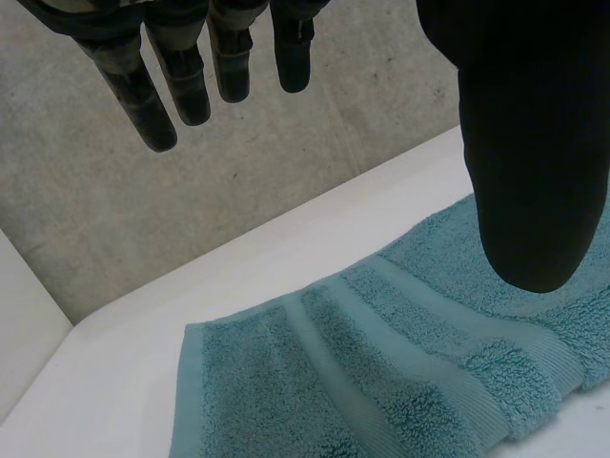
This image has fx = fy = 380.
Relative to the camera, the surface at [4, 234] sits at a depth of 57.7 cm.
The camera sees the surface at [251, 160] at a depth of 65.5 cm.
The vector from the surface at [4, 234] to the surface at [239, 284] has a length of 41.1 cm.
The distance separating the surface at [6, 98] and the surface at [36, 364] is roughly 38.4 cm.
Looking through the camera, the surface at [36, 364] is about 48.5 cm away.
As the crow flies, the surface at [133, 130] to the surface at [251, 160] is 19.3 cm.
